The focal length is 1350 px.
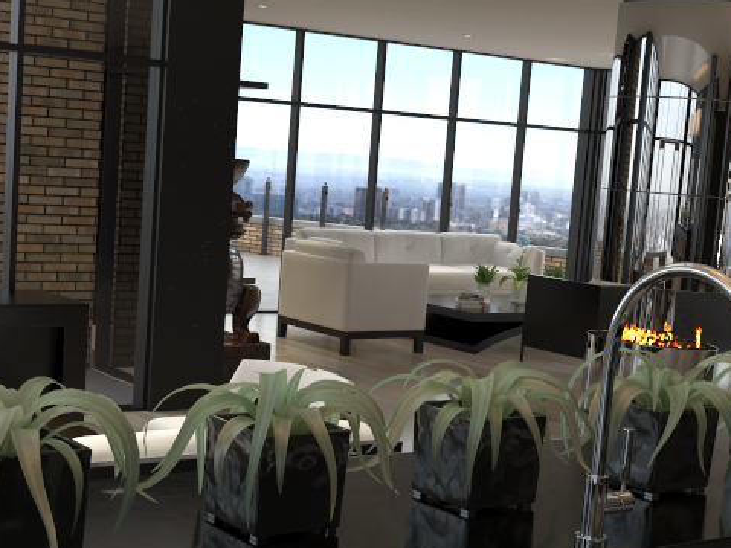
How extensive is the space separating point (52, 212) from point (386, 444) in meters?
5.95

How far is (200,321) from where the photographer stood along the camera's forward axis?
26.4 feet

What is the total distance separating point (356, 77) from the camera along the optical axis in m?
13.5

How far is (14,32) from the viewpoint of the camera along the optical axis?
7.29 m

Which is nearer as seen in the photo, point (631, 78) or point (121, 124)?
point (121, 124)

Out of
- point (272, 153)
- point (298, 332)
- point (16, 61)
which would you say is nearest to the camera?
point (16, 61)

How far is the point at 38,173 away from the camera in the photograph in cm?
745

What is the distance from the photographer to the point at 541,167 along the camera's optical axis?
1510cm

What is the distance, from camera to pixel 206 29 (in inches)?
309

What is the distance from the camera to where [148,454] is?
11.8 feet

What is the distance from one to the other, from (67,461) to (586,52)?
12.3 meters

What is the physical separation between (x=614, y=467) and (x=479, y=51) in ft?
39.9

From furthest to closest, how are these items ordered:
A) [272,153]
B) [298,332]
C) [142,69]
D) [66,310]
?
[272,153] → [298,332] → [142,69] → [66,310]

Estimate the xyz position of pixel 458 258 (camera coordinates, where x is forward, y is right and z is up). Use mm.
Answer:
(14044, 965, 153)

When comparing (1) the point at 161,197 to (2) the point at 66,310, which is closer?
(2) the point at 66,310

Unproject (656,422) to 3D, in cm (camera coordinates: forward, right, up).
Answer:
(221, 48, -24)

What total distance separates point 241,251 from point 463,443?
36.1ft

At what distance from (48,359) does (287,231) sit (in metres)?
6.44

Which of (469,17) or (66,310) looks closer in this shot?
(66,310)

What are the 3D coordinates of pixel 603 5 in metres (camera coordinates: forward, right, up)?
(9.52, 1.65, 1.86)

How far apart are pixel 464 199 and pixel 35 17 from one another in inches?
304

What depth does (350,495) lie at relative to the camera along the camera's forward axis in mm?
2090

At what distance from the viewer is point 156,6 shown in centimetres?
777
